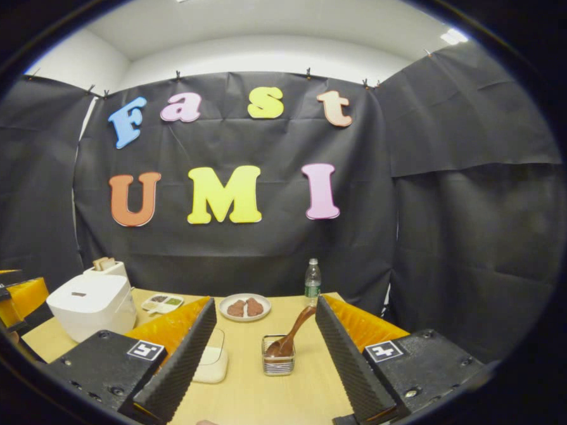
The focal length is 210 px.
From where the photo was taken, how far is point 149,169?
85.1cm

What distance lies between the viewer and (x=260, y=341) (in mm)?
510

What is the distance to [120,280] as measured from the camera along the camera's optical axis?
1.565 feet

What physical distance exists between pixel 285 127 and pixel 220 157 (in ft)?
1.307

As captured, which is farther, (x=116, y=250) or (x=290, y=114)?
(x=290, y=114)

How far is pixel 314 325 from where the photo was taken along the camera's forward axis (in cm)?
59.6

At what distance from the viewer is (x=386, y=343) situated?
68 millimetres

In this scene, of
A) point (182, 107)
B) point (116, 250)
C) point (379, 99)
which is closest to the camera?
point (116, 250)

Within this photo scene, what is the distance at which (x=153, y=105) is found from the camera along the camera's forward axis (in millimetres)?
852

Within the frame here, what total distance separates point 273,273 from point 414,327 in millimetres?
871

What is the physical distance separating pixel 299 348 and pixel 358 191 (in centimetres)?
89.1

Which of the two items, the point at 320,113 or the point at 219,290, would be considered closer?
the point at 219,290

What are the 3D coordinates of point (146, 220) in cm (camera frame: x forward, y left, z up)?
(83.6, 68.0, -3.6)

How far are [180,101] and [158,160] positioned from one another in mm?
449

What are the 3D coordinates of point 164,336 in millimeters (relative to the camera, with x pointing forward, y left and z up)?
(75, 63, -76)

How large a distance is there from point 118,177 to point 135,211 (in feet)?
0.798

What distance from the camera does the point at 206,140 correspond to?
3.079ft

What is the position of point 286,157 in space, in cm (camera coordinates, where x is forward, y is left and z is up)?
(100.8, -1.7, 32.2)

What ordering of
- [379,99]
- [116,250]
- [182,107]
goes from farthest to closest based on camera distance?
[379,99], [182,107], [116,250]

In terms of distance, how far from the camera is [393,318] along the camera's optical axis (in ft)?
3.149

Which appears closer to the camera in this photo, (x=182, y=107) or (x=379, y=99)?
(x=182, y=107)

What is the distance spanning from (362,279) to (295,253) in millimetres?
447

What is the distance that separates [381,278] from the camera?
1052 millimetres
